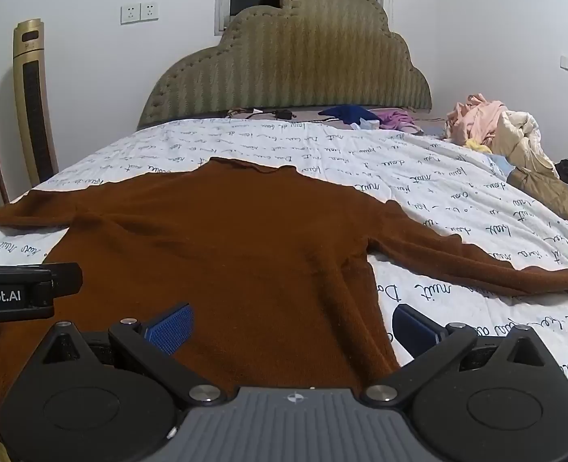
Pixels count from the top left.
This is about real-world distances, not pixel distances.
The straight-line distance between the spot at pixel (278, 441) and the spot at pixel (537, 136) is one hundred twenty-one centimetres.
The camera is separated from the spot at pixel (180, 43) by one hundred eleven centimetres.
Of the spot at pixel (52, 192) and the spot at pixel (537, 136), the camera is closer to the spot at pixel (52, 192).
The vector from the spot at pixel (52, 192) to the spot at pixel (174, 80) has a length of ninety-seven centimetres.
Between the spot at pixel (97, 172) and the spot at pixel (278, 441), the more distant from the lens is the spot at pixel (97, 172).
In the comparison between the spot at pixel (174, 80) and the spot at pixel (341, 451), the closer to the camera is the spot at pixel (341, 451).
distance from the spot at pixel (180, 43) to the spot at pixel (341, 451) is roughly one hundred forty-seven centimetres
